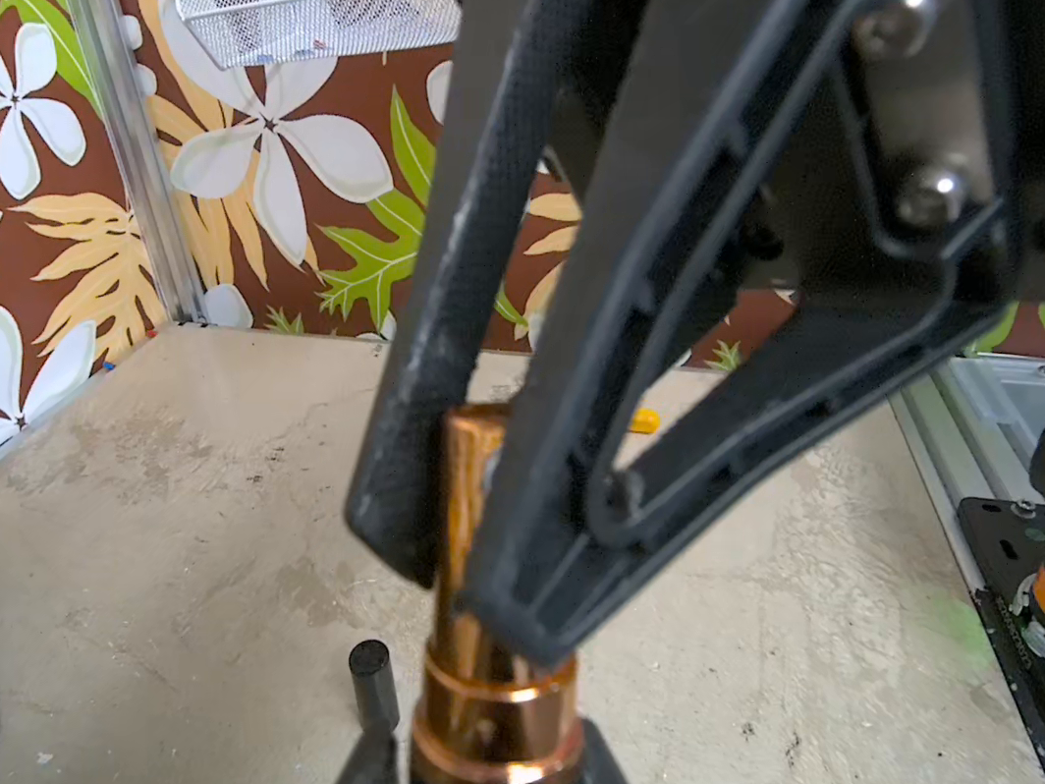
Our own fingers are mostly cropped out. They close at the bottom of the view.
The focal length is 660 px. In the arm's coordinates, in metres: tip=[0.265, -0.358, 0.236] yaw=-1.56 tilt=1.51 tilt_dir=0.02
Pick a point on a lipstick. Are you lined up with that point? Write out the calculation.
Lipstick: pixel (491, 735)
Spot straight below the gripper: (485, 756)
Gap right in the image ≈ 0.003 m
Gap up in the image ≈ -0.016 m, after correcting for the viewing angle (in raw pixels, the point is above the landing spot)
Image right, in the arm's axes = (cos(yaw), sin(yaw)) = (cos(-1.56), sin(-1.56)) = (0.011, -1.000)
Image up, in the arm's axes = (-sin(yaw), cos(yaw)) = (1.000, 0.011)
Move = gap right × image right + gap up × image up = 0.003 × (0.011, -1.000) + (-0.016) × (1.000, 0.011) = (-0.016, -0.003) m
New position = tip + move = (0.265, -0.358) + (-0.016, -0.003) = (0.249, -0.361) m
Length of the move = √((-0.016)² + (-0.003)²) = 0.016 m
Lined up (within 0.02 m)? 0.016 < 0.02, so yes
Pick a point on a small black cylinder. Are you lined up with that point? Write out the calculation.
Small black cylinder: pixel (374, 681)
Spot straight below the gripper: (485, 756)
Gap right in the image ≈ -0.064 m
Gap up in the image ≈ 0.149 m
Image right, in the arm's axes = (cos(yaw), sin(yaw)) = (cos(-1.56), sin(-1.56)) = (0.011, -1.000)
Image up, in the arm's axes = (-sin(yaw), cos(yaw)) = (1.000, 0.011)
Move = gap right × image right + gap up × image up = -0.064 × (0.011, -1.000) + 0.149 × (1.000, 0.011) = (0.148, 0.066) m
New position = tip + move = (0.265, -0.358) + (0.148, 0.066) = (0.413, -0.292) m
Length of the move = √(0.148² + 0.066²) = 0.162 m
Lined up (within 0.02 m)? 0.162 ≥ 0.02, so no
